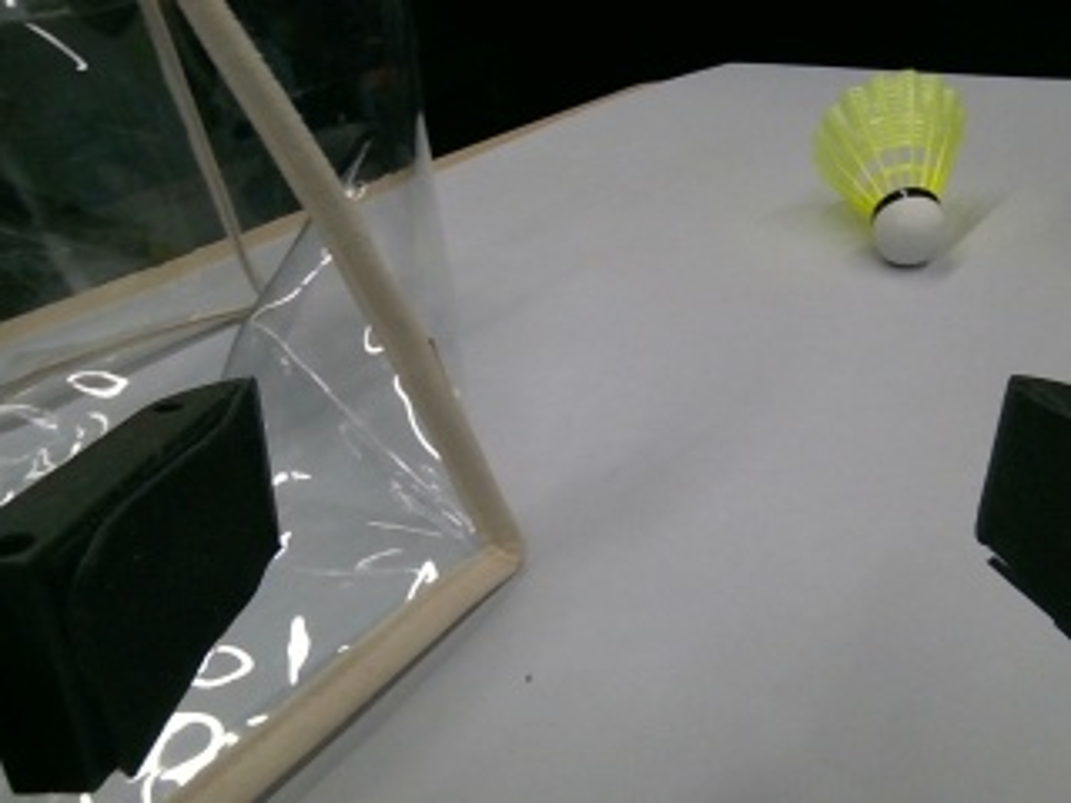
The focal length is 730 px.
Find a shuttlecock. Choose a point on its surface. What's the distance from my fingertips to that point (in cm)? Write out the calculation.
Where the fingertips would meet: pixel (640, 414), depth ≈ 11.2 cm
Shuttlecock: pixel (888, 135), depth ≈ 30.3 cm
Ahead = object depth - fingertip depth = 30.3 - 11.2 = 19.1 cm
Right of the fingertips ≈ 12.1 cm
Down from the fingertips ≈ -11.4 cm
Total distance = sqrt(ahead^2 + right^2 + down^2) = sqrt(19.1^2 + 12.1^2 + (-11.4)^2) = 25.3 cm
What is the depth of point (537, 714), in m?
0.153
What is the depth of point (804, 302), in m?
0.282
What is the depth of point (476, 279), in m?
0.334
